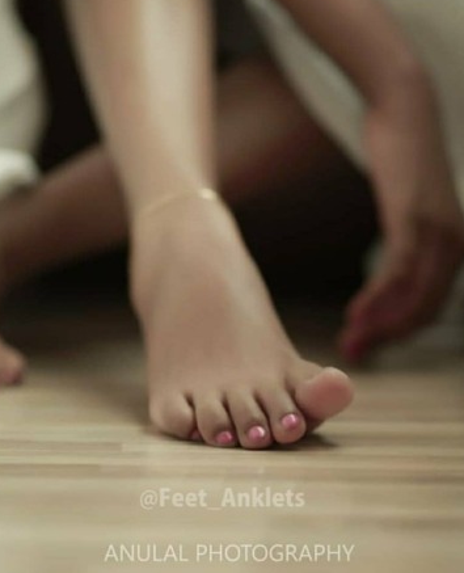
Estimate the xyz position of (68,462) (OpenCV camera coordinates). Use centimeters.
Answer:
(-8, 9, 52)

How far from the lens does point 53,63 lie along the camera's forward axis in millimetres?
1058

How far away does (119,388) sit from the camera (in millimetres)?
708

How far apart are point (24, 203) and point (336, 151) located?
0.27 metres

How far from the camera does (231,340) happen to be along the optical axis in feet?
1.95

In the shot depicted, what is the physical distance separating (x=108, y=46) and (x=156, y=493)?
1.24ft

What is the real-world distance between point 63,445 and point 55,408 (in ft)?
0.32

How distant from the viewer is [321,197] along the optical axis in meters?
1.03

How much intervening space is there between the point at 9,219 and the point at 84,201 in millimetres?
64

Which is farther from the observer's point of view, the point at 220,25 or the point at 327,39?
the point at 220,25

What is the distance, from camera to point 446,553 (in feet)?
1.30

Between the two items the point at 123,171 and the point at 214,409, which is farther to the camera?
the point at 123,171

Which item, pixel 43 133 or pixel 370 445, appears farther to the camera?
pixel 43 133

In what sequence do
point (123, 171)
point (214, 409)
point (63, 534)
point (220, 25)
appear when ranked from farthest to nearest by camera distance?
point (220, 25)
point (123, 171)
point (214, 409)
point (63, 534)

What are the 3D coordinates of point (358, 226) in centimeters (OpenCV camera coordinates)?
(14, -6, 112)

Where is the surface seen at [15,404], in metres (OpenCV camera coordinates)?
(-0.14, 0.07, 0.66)

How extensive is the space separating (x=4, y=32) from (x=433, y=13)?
1.16 ft

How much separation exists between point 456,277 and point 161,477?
415 mm

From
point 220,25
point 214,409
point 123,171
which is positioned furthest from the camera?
point 220,25

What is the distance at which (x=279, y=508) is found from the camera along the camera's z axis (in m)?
0.45

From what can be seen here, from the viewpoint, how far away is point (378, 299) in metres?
0.79

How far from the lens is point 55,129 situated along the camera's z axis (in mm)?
1105

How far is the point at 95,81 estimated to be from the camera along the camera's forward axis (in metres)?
0.75
